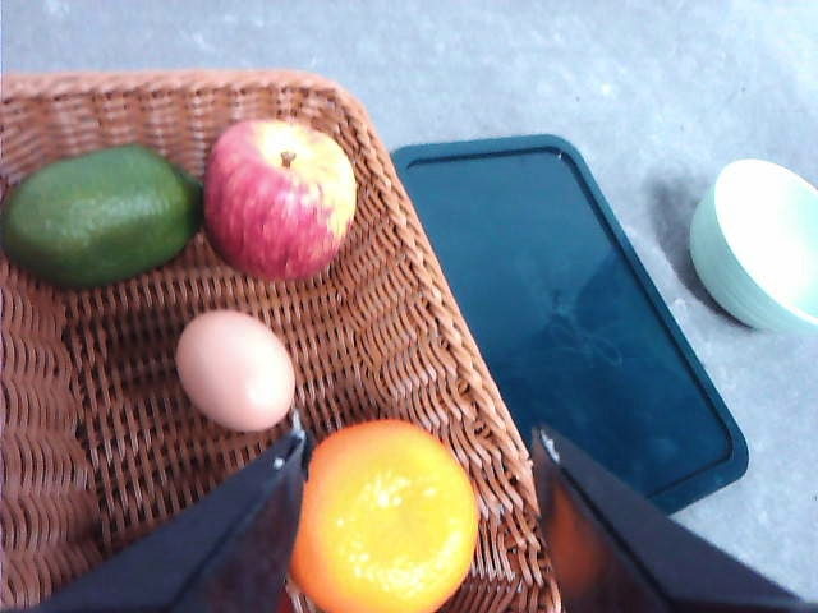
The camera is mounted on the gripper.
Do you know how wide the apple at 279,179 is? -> My estimate is 0.068 metres.
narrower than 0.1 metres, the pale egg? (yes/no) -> yes
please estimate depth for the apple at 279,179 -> It's roughly 0.255 metres from the lens.
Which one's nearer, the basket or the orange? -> That would be the orange.
